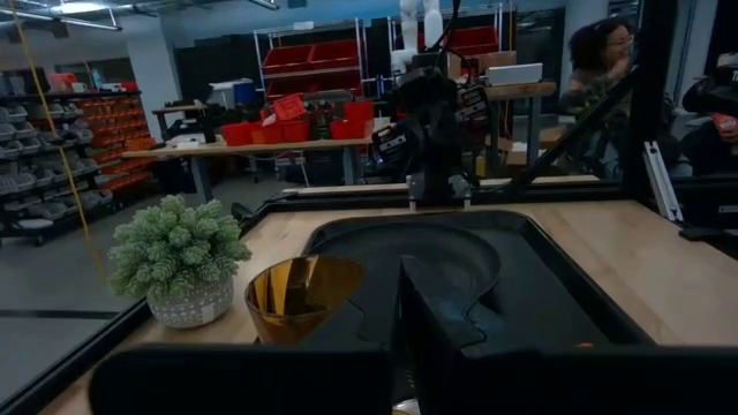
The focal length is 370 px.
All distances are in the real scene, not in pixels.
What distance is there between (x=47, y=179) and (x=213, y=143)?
220.9 cm

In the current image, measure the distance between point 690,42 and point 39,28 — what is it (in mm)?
7712

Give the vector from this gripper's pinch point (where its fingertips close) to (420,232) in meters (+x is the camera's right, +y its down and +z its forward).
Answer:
(0.063, 0.013, 0.451)

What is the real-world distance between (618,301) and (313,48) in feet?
15.261

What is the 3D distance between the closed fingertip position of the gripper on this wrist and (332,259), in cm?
19.8

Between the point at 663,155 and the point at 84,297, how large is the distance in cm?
293.4

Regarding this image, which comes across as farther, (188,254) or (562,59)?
(562,59)

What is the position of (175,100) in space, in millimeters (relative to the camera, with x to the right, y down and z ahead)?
(-2646, -1491, 5014)

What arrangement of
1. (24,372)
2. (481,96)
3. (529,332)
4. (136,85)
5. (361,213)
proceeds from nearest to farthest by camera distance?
(529,332) → (481,96) → (361,213) → (24,372) → (136,85)

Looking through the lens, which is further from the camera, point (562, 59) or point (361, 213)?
point (562, 59)

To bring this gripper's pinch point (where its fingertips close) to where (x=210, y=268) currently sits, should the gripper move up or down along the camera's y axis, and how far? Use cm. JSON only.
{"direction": "down", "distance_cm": 4.2}

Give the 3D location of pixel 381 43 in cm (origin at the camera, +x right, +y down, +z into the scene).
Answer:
(11.5, -200.8, 445.1)

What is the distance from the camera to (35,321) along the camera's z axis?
83.00 inches

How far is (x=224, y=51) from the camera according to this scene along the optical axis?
484.1cm

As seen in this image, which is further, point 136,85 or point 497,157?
point 136,85

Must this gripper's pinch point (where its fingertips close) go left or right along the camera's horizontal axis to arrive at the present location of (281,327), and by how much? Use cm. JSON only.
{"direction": "left", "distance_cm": 6.7}

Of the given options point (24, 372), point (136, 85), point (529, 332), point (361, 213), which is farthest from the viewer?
point (136, 85)

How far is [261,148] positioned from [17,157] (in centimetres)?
266.8

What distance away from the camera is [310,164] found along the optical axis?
285.5cm

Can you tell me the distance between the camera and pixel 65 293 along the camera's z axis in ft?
7.857

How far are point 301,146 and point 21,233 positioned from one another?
9.741 feet

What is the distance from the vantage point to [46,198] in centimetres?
362.1

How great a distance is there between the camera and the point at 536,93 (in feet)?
7.180

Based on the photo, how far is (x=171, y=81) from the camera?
16.298 feet

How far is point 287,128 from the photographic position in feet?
7.522

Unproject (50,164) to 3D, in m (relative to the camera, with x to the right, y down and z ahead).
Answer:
(-3.165, -0.461, 3.636)

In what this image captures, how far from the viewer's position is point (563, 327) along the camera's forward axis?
1.222 feet
